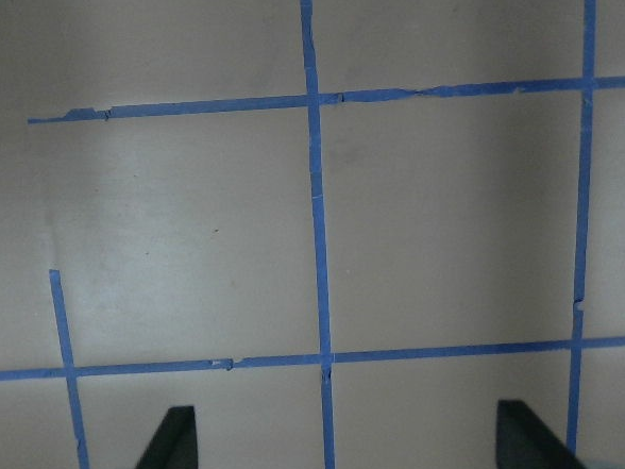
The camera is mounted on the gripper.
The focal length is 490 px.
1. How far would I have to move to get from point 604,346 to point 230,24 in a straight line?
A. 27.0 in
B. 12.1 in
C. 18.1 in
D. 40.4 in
C
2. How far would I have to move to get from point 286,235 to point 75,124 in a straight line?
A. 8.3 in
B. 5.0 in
A
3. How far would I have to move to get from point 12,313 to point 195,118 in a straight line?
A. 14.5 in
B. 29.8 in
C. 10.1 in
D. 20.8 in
C
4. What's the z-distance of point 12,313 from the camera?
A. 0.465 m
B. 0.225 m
A
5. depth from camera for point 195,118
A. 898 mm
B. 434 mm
B
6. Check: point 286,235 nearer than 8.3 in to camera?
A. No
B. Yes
A
